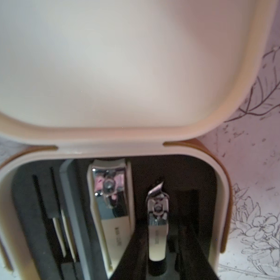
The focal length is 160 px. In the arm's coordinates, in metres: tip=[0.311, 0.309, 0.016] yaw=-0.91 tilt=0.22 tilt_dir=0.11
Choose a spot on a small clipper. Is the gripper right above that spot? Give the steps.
Small clipper: at (157, 213)
Where the gripper would land: (164, 226)
Error right in the picture ≈ -0.004 m
Error up in the picture ≈ 0.017 m
Picture right, in the arm's axes = (cos(yaw), sin(yaw)) = (cos(-0.91), sin(-0.91)) = (0.614, -0.790)
Picture up, in the arm's axes = (-sin(yaw), cos(yaw)) = (0.790, 0.614)
Move = error right × picture right + error up × picture up = -0.004 × (0.614, -0.790) + 0.017 × (0.790, 0.614) = (0.011, 0.014) m
New position = tip + move = (0.311, 0.309) + (0.011, 0.014) = (0.322, 0.323) m
Length of the move = √(0.011² + 0.014²) = 0.018 m
Lined up (within 0.02 m)? 0.018 < 0.02, so yes
